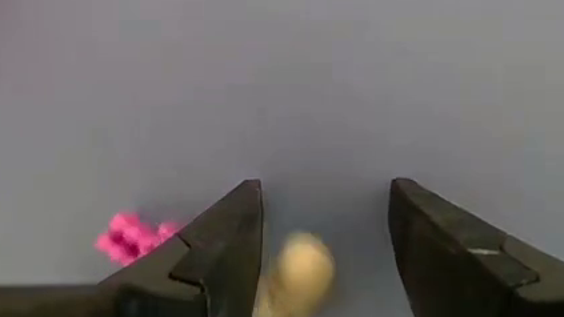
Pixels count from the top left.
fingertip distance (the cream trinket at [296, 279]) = 20 millimetres.
